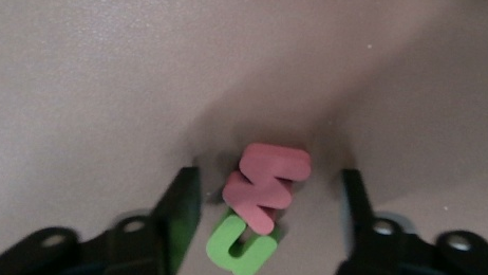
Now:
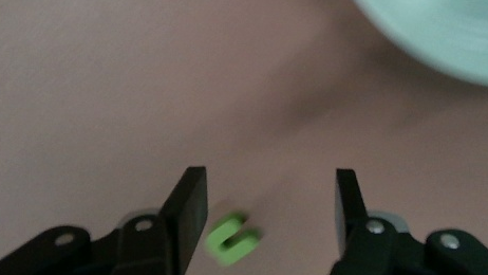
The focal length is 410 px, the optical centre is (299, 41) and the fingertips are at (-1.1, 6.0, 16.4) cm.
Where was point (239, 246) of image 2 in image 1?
[254, 250]
